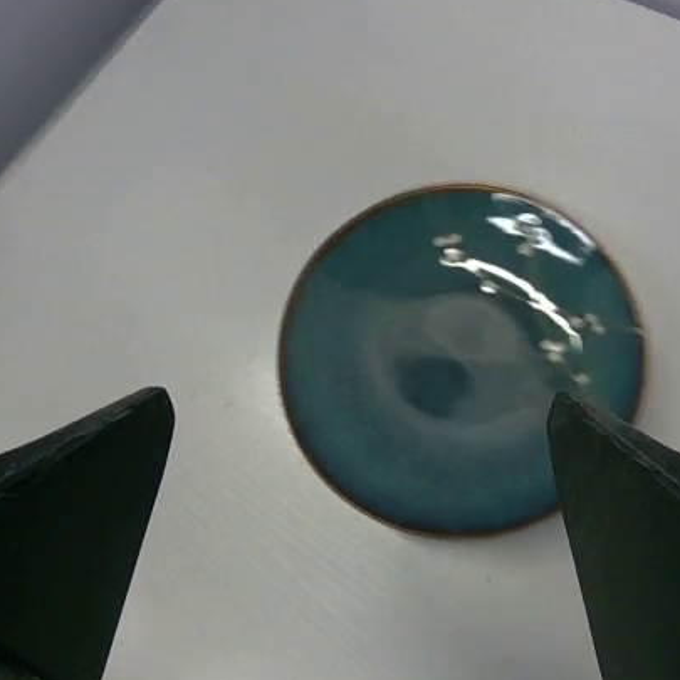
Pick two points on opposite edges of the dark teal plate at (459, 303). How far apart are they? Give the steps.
True size: about 21.3 cm
Opposite edges: (339, 493), (570, 222)
Apparent size = sqrt((570 - 339)^2 + (493 - 222)^2) = 356 px
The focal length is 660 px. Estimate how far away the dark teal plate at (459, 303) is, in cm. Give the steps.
Depth = focal length * true size / apparent size = 660 * 21.3 / 356 = 39.5 cm
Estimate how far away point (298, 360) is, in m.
0.405
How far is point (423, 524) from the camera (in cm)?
36.0
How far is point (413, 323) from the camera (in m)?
0.417
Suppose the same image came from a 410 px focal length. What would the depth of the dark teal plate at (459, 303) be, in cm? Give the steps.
Depth = focal length * true size / apparent size = 410 * 21.3 / 356 = 24.5 cm
